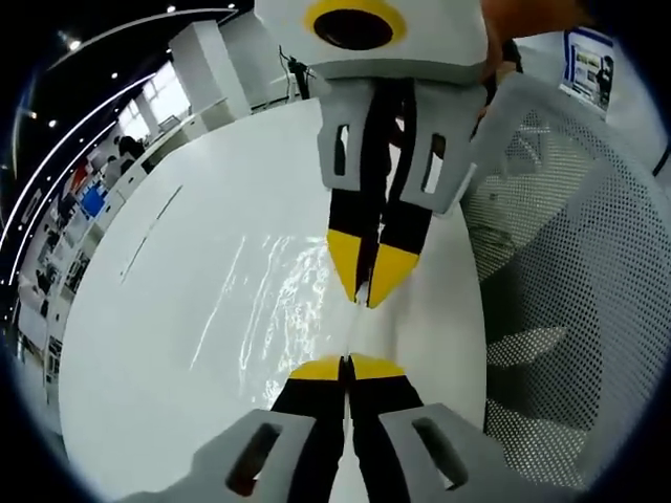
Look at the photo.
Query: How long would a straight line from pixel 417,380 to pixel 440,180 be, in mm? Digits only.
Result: 136
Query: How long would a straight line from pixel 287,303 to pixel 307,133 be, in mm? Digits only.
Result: 380
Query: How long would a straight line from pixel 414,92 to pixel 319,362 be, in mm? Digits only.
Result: 133
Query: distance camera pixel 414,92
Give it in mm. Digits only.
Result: 75
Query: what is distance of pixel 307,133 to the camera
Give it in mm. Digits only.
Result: 426
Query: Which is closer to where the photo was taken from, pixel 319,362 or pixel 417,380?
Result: pixel 319,362
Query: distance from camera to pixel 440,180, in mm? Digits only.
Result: 89
